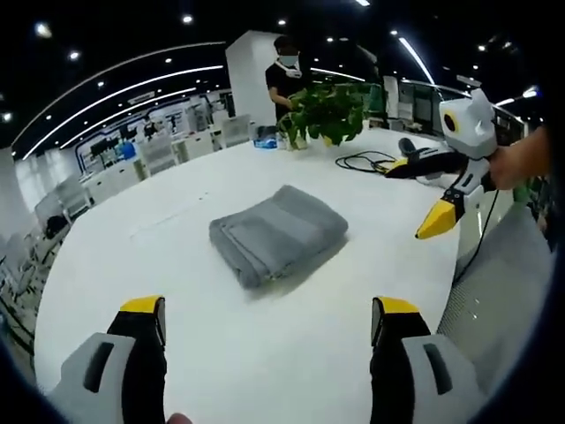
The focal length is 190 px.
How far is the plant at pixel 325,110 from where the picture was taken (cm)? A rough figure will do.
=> 60
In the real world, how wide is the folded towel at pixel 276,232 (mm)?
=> 198
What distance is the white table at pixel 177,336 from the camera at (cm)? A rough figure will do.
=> 19
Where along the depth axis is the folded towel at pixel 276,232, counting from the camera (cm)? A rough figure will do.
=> 30
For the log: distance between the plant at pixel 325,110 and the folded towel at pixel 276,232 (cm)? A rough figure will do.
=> 54
